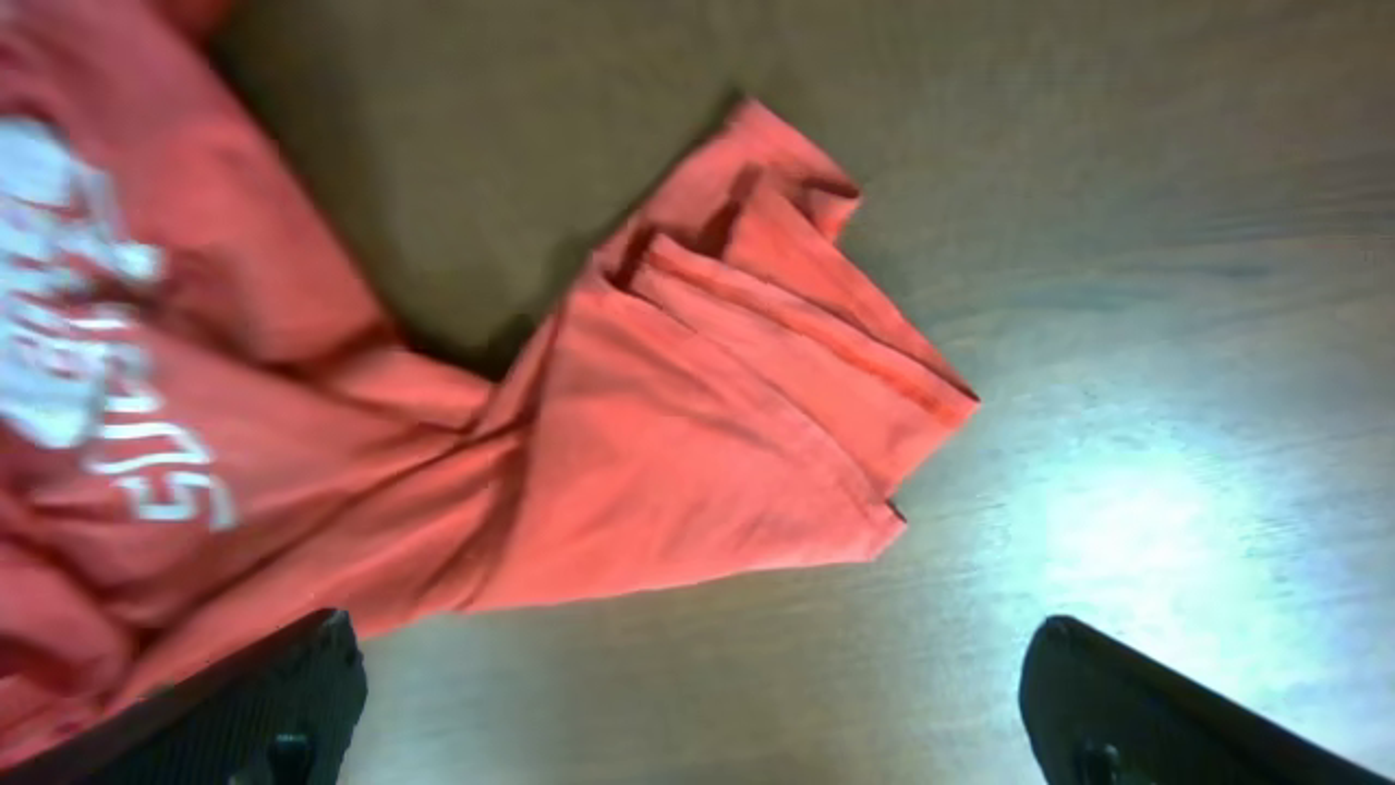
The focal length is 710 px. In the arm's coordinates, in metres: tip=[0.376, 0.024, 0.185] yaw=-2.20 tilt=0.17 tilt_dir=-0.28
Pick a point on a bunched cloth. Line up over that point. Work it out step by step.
Bunched cloth: at (698, 415)
Going straight down, the gripper lands at: (722, 352)
Offset right in the image ≈ -0.009 m
Offset up in the image ≈ -0.025 m
Image right, in the arm's axes = (cos(yaw), sin(yaw)) = (cos(-2.20), sin(-2.20)) = (-0.589, -0.808)
Image up, in the arm's axes = (-sin(yaw), cos(yaw)) = (0.808, -0.589)
Move = offset right × image right + offset up × image up = -0.009 × (-0.589, -0.808) + (-0.025) × (0.808, -0.589) = (-0.015, 0.022) m
New position = tip + move = (0.376, 0.024) + (-0.015, 0.022) = (0.361, 0.046) m
Distance to move = √((-0.015)² + 0.022²) = 0.027 m
Lined up already (within 0.02 m)? 0.027 ≥ 0.02, so no
